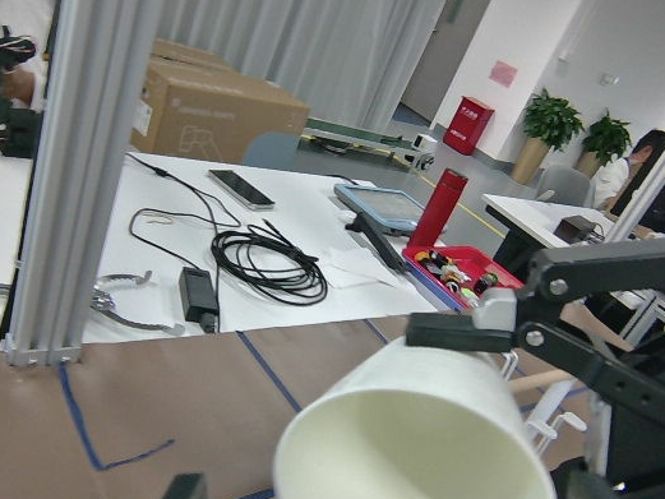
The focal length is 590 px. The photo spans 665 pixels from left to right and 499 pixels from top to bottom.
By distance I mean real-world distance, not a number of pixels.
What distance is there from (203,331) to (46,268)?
35.9cm

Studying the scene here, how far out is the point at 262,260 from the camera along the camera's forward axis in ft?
3.711

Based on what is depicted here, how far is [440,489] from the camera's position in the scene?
8.27 inches

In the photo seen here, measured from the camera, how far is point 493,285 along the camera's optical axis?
4.693 ft

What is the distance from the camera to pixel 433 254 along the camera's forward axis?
55.67 inches

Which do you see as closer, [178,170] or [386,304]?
[386,304]

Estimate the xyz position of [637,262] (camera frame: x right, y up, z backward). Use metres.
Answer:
(0.103, -0.004, -0.198)

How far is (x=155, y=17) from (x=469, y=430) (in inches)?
16.22

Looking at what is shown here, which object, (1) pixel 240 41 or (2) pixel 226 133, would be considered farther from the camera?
(1) pixel 240 41

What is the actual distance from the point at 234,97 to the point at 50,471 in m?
2.722

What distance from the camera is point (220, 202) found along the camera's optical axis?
1.288 m

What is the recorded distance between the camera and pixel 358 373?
0.209 metres

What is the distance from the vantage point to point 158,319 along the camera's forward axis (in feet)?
2.839

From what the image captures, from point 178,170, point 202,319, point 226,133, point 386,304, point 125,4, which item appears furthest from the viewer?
point 226,133

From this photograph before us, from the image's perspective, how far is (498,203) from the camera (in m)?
2.286

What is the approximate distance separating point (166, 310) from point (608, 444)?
2.525ft

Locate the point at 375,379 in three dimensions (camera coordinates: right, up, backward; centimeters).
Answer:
(1.4, -4.2, -18.7)

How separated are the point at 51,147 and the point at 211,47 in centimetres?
354.3

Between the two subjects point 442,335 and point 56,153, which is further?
point 56,153

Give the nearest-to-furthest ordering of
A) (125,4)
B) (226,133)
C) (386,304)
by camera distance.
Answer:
1. (125,4)
2. (386,304)
3. (226,133)

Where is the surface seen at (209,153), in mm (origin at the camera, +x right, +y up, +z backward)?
(-641, 500, -3142)

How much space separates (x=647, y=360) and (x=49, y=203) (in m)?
0.468

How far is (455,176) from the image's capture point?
1.398 metres
